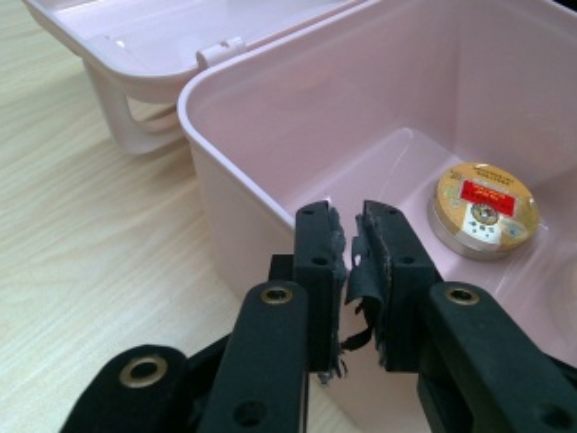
**Question:** distance from point (x=103, y=195) to the tin located at (x=484, y=211)? Answer in cm. Answer in a sentence.
**Answer:** The distance is about 25.5 cm.

**Question:** Depth estimate for the tin located at (x=484, y=211), please. Answer in cm. Answer in a sentence.
**Answer:** It's about 25.1 cm away.

**Question:** Camera distance of point (x=556, y=304)? Answer in cm. Tell me briefly.
**Answer:** Roughly 23.9 cm from the viewpoint.

**Question:** which of point (x=374, y=298) and point (x=103, y=195) does the camera see from farther away
Answer in a sentence.
**Answer:** The farther one is point (x=103, y=195).

**Question:** Measure how much further back point (x=229, y=280) is relative to point (x=467, y=296). Answer in cm. Answer in a sentence.
**Answer:** I'd say 15.4 cm.

**Question:** In this picture, how far from the camera is point (x=330, y=293)? Answer in cm. Answer in a sentence.
**Answer:** The camera is 7.9 cm from point (x=330, y=293).

**Question:** Could you estimate how far point (x=47, y=289) is from the camera? Answer in cm. Answer in a sentence.
**Answer:** I'd say 23.3 cm.

